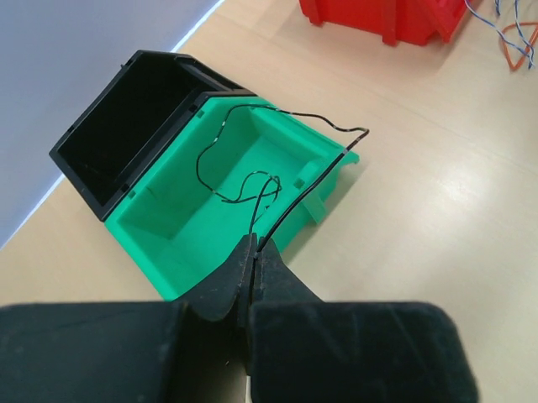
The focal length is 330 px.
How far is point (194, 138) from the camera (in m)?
0.28
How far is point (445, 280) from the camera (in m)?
0.25
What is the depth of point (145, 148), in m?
0.39
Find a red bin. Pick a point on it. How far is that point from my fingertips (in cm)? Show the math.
Where the fingertips would meet: at (258, 242), depth ≈ 14.9 cm
Red bin: at (412, 21), depth ≈ 29.9 cm
Ahead = object depth − fingertip depth = 29.9 − 14.9 = 15.0 cm
Right of the fingertips ≈ 13.5 cm
Down from the fingertips ≈ -18.6 cm
Straight-line distance = √(ahead² + right² + down²) = √(15.0² + 13.5² + (-18.6)²) = 27.4 cm
